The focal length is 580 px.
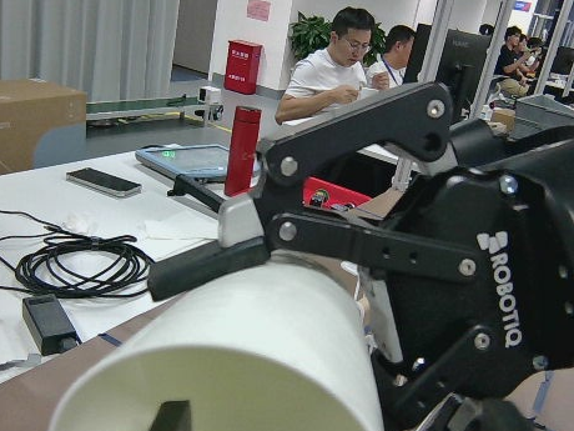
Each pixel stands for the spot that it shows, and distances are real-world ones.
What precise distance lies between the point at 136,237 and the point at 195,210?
205 mm

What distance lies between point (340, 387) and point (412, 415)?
6.5 cm

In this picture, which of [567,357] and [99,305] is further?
[99,305]

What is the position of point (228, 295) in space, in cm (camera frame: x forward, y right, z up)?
(15.1, -1.5, -2.1)

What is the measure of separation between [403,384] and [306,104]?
8.436 ft

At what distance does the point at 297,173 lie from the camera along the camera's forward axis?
17.1cm

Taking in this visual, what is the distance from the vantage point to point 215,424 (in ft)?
0.63

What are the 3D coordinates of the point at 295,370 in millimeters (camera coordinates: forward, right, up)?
(124, 2, -33)

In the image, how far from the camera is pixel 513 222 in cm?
18.4

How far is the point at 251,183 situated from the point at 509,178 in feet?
4.17

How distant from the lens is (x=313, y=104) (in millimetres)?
2678

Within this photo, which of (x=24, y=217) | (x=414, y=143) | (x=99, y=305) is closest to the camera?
(x=414, y=143)

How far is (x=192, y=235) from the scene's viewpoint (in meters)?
1.19

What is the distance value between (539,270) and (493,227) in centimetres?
2.0

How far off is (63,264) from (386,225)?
91.0 centimetres

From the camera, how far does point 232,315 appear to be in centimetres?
13.6

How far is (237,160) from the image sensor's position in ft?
4.61

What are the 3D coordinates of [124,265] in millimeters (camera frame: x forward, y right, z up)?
(1022, -285, -88)

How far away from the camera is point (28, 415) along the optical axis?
1.874ft

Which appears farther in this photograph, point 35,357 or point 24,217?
point 24,217

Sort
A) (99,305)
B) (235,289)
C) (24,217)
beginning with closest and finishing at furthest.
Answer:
(235,289) → (99,305) → (24,217)

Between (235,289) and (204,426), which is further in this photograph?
(204,426)

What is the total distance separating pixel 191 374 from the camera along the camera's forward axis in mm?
189
